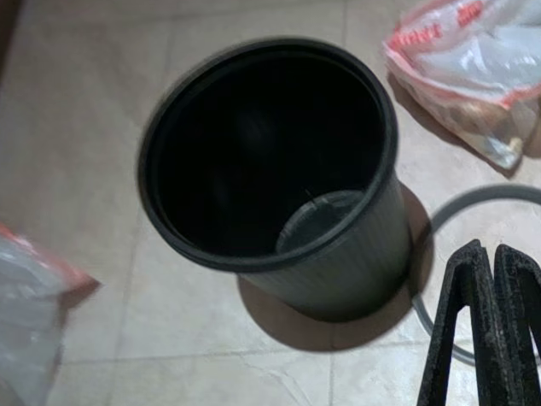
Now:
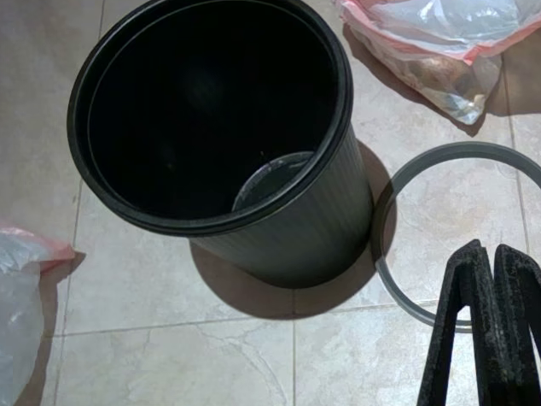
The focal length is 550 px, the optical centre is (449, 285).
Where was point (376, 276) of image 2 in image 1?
[413, 313]
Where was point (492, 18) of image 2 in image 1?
[529, 65]
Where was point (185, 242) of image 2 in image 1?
[233, 276]
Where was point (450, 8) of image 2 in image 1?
[489, 56]
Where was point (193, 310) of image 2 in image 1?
[237, 341]
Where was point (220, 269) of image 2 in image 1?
[265, 303]
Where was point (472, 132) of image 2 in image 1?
[509, 175]
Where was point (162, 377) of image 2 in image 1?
[205, 404]
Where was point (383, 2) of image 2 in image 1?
[426, 53]
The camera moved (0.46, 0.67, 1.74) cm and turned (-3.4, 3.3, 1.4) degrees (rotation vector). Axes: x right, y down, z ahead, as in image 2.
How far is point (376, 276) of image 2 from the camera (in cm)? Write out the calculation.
Match in image 1: (413, 313)
Lens distortion: small
Corrected for the turn = (413, 313) rotated by (3.4, -3.3, -1.4) degrees = (381, 282)
Parallax in y = 282 − 276 = 6 px, too small to triangulate
Estimated depth ≈ 71.0 cm
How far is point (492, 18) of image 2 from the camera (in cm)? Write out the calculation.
Match in image 1: (529, 65)
Lens distortion: small
Corrected for the turn = (529, 65) rotated by (3.4, -3.3, -1.4) degrees = (493, 26)
Parallax in y = 26 − 18 = 8 px, too small to triangulate
Estimated depth ≈ 65.6 cm
